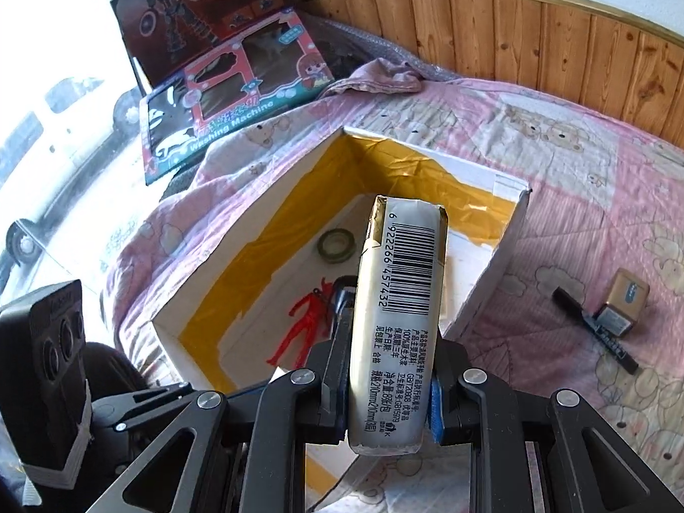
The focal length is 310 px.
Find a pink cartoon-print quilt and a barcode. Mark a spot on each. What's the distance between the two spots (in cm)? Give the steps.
Pink cartoon-print quilt: at (618, 197), depth: about 35.7 cm
Barcode: at (414, 242), depth: about 8.8 cm
Offset in the image plane: about 33.9 cm
Depth offset = 35.7 - 8.8 = 26.9 cm
Distance = sqrt(offset in the image plane^2 + depth offset^2) = sqrt(33.9^2 + 26.9^2) = 43.3 cm
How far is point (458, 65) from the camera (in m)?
0.586
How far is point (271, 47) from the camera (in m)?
0.592
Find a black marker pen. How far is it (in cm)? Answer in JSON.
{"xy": [565, 302], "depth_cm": 28.7}
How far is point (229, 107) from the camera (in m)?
0.572
